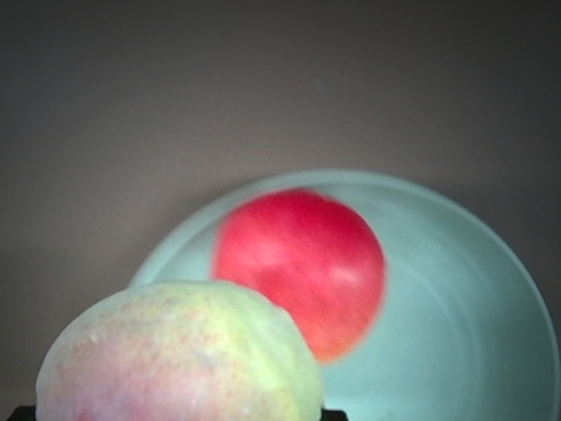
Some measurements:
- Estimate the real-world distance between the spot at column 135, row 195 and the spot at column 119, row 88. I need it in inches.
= 2.2
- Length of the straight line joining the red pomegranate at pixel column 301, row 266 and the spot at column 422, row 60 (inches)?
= 5.3
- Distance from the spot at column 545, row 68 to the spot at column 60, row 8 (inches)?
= 9.7
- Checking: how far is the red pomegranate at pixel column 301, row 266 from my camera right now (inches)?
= 9.0
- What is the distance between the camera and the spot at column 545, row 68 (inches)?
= 11.9
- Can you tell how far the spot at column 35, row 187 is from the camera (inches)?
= 11.2
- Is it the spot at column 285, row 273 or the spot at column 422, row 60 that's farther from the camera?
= spot at column 422, row 60
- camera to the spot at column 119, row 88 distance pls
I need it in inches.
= 11.1
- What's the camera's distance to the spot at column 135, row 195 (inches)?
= 11.4
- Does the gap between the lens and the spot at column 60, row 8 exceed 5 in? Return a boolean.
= True
